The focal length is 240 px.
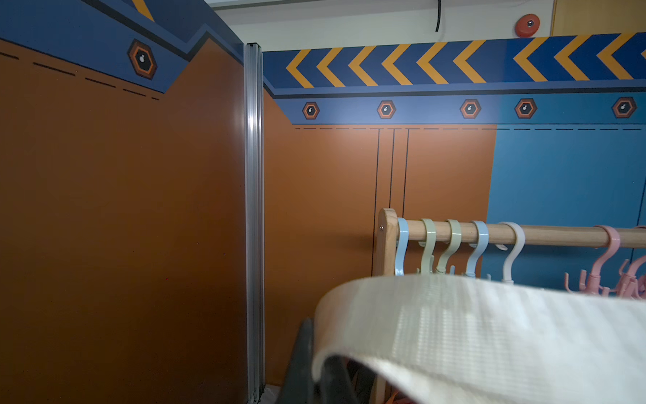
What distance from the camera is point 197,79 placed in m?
0.440

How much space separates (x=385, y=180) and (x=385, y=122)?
141 millimetres

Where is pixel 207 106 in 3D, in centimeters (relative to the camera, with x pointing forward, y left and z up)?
(47.3, 23.1, 17.9)

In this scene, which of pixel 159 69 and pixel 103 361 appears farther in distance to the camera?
pixel 159 69

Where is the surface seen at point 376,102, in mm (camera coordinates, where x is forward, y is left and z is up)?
(616, -135, 238)

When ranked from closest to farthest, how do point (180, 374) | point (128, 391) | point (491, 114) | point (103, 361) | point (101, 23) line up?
point (101, 23) → point (103, 361) → point (128, 391) → point (180, 374) → point (491, 114)

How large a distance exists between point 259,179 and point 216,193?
0.168 metres

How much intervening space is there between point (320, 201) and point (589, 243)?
20.22 inches

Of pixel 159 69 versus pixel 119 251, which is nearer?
pixel 119 251

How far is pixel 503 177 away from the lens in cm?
60.0

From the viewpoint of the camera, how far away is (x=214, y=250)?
534 mm

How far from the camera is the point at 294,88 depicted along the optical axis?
2.107 feet

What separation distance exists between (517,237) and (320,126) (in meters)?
0.472

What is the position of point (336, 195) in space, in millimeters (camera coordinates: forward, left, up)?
(669, -36, 18)

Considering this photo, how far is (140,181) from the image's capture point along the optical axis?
338mm

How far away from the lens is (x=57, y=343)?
0.827ft

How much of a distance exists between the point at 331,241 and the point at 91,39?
0.585 metres

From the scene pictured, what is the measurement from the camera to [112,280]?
0.307 meters

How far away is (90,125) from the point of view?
266 millimetres

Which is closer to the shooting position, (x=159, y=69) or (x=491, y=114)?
(x=159, y=69)

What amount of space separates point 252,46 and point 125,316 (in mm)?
604

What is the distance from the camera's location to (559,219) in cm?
59.8

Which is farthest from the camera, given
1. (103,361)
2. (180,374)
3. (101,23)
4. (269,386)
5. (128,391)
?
(269,386)
